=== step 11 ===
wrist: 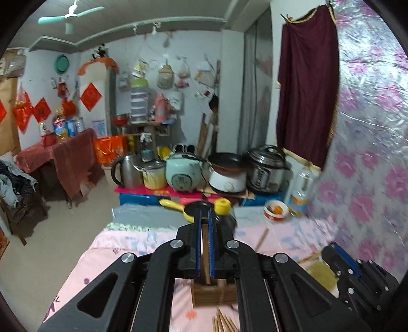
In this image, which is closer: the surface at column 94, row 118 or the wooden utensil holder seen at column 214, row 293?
the wooden utensil holder seen at column 214, row 293
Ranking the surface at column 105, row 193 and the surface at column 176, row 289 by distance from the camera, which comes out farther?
the surface at column 105, row 193
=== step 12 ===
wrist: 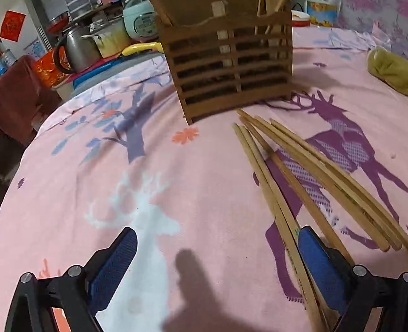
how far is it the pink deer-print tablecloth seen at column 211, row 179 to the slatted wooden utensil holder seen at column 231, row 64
about 0.13m
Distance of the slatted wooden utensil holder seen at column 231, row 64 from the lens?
about 0.20m
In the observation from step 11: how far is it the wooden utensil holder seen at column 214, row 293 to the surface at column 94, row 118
about 2.47m
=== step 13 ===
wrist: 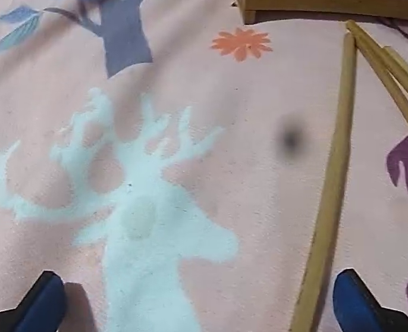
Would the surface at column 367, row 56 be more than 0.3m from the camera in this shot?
no
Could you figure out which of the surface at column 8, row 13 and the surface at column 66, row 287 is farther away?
the surface at column 8, row 13
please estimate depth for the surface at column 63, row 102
about 0.16m
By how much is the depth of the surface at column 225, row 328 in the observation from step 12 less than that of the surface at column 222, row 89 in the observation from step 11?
1.83m
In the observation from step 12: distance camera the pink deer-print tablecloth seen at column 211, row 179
about 0.18m
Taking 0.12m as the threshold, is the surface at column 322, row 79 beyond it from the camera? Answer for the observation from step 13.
yes
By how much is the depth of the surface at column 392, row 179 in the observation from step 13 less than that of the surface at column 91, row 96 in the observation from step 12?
0.26m
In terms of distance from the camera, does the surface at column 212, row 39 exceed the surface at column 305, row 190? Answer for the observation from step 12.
yes
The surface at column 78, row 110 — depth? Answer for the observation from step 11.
about 1.78m
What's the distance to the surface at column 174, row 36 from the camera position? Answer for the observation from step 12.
about 0.17m
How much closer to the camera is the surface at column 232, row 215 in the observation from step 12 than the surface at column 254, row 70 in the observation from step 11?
1.65m
